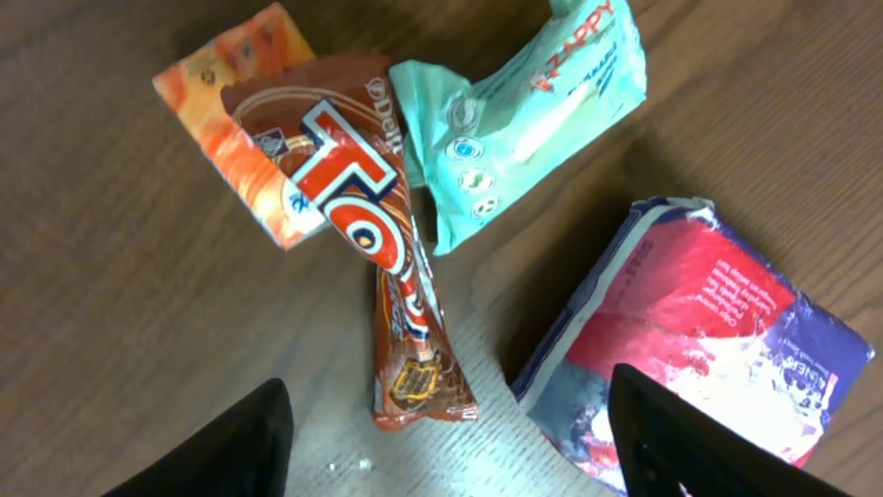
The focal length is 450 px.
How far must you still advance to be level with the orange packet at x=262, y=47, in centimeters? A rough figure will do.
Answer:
approx. 11 cm
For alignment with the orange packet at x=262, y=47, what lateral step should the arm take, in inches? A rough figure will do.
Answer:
3 in left
